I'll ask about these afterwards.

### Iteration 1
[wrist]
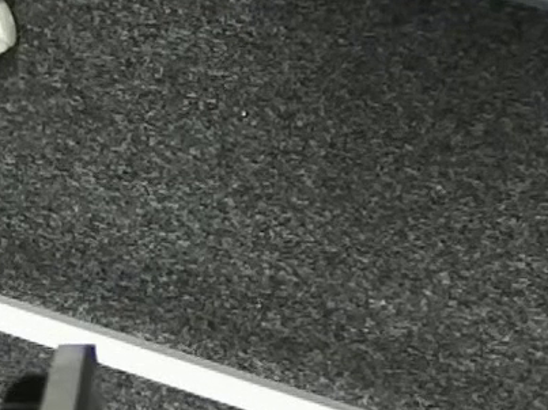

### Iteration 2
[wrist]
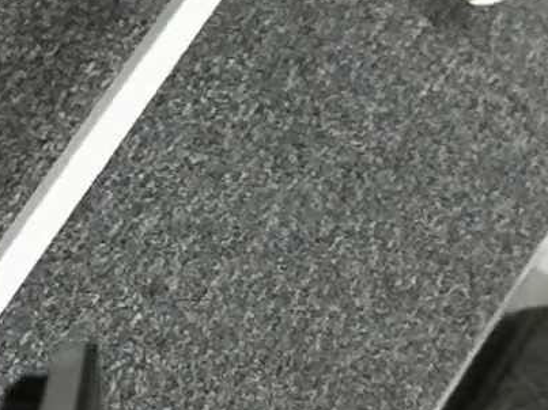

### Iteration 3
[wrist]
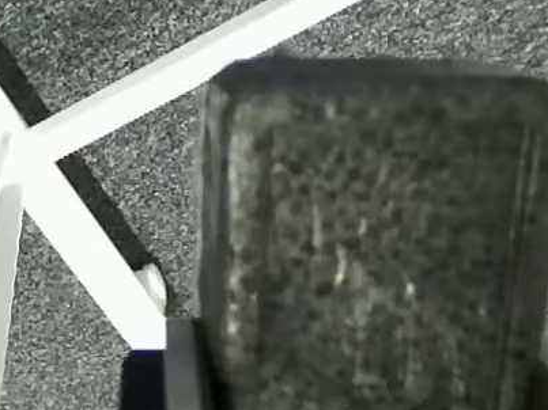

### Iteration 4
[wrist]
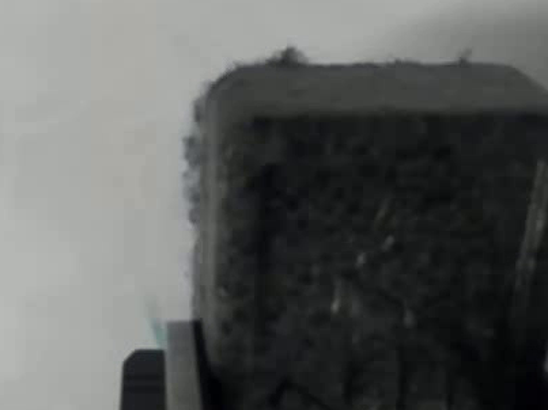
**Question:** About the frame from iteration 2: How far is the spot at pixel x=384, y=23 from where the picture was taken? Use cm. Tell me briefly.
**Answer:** Somewhere near 122.5 centimeters.

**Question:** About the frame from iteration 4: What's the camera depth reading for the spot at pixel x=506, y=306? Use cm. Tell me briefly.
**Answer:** The camera is 13.8 centimeters from the spot at pixel x=506, y=306.

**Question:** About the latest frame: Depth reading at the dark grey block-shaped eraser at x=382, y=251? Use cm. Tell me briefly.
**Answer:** Roughly 13.2 centimeters.

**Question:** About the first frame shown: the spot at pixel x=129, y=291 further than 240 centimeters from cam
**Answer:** No

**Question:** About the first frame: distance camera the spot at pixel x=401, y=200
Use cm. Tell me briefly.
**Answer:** 110.4 centimeters, roughly.

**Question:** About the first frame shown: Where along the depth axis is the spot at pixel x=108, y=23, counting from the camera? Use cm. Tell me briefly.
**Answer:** It's about 110.7 centimeters away.

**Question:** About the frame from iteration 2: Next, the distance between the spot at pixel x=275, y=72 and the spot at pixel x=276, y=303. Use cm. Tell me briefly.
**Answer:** I'd say 28.9 centimeters.

